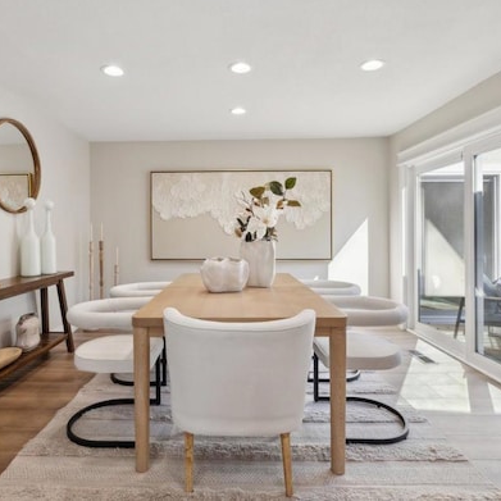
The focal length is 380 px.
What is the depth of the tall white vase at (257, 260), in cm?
243.9
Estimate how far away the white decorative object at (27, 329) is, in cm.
297.5
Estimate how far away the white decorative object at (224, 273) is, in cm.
220.7
